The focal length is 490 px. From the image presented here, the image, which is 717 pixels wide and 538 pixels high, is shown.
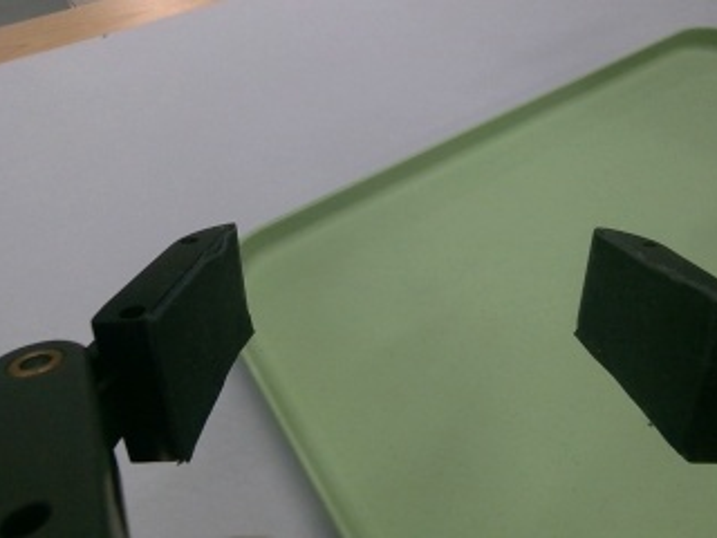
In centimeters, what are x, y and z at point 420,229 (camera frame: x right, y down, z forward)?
(3.1, -1.9, 23.8)

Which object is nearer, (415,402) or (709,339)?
(709,339)

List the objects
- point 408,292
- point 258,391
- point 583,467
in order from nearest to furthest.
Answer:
point 583,467 → point 258,391 → point 408,292

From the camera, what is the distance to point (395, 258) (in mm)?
229

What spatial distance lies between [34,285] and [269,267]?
0.11 meters

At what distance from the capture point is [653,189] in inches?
9.87

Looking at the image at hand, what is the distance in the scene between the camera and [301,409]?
0.616 ft

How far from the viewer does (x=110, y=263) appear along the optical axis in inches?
9.12

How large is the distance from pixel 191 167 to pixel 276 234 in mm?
75

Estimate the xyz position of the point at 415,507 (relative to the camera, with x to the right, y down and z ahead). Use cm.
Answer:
(2.0, 8.2, 16.6)

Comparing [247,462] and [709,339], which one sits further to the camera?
[247,462]

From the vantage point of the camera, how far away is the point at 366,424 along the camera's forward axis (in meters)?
0.18

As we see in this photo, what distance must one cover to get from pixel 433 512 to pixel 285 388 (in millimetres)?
71

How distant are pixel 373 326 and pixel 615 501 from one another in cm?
11.0

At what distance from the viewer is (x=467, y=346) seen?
0.662 ft

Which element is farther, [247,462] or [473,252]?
[473,252]

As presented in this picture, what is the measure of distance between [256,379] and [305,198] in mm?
104

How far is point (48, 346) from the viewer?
0.07 meters

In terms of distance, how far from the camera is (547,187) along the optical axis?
253 millimetres

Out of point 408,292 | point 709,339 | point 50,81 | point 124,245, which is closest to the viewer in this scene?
point 709,339

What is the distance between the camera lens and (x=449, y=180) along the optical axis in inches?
10.12

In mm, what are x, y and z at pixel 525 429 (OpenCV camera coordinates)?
(64, 61, 181)

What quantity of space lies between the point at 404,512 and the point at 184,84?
11.04 inches
